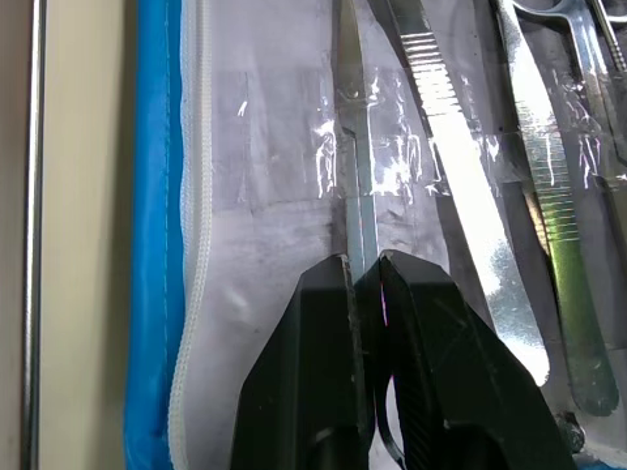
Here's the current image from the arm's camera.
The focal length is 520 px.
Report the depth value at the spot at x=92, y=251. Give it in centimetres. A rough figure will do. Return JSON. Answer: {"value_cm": 11}
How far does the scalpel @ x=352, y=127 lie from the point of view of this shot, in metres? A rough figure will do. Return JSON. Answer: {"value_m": 0.12}
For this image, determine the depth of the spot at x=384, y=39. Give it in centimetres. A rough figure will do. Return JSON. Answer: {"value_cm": 12}
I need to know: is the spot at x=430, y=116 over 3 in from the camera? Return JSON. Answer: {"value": true}
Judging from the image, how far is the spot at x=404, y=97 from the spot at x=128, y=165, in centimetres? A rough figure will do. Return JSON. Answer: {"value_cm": 7}
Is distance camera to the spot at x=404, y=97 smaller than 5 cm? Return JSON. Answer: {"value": false}
